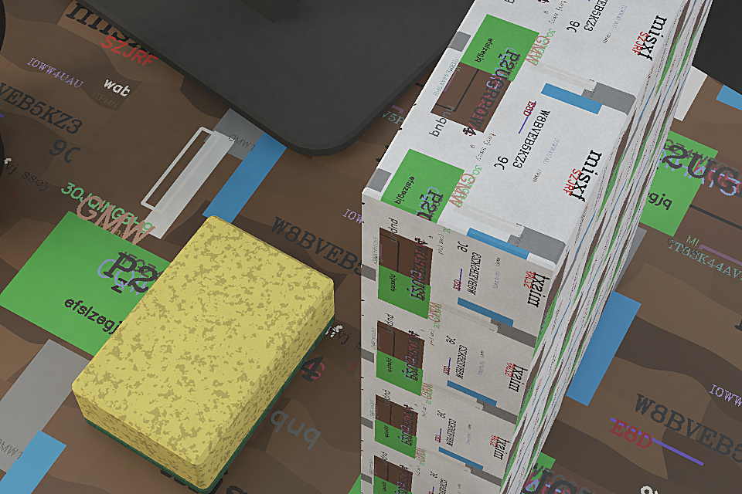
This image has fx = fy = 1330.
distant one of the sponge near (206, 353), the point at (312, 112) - The point at (312, 112).
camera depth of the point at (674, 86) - 0.491 metres.
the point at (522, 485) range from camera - 0.581 metres.
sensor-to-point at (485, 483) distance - 0.457 metres.
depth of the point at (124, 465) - 0.606 metres.
